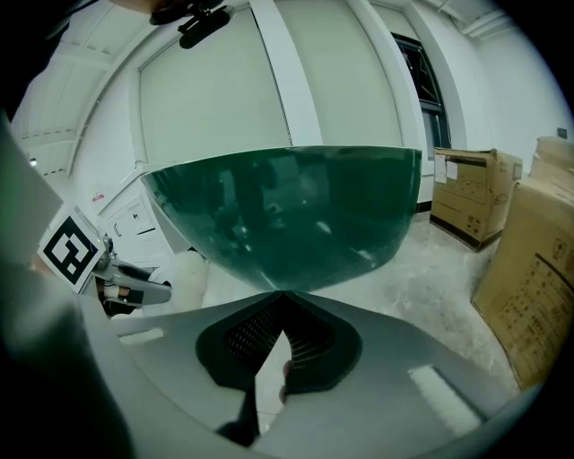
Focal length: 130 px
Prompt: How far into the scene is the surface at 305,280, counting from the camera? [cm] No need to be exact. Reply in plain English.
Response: Seen from the camera, the surface at 305,280 lies at a depth of 48 cm.

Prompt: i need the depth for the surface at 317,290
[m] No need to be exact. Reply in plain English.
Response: The distance from the camera to the surface at 317,290 is 0.55 m.

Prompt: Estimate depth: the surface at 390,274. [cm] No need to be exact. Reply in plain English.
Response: The surface at 390,274 appears at a camera distance of 50 cm.

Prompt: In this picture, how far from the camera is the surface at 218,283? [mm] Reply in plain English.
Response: The range from the camera to the surface at 218,283 is 722 mm.

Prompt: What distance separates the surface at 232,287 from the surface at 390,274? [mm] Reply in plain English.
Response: Taking depth into account, the surface at 232,287 and the surface at 390,274 are 784 mm apart.

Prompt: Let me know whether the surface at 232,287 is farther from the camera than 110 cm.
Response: no

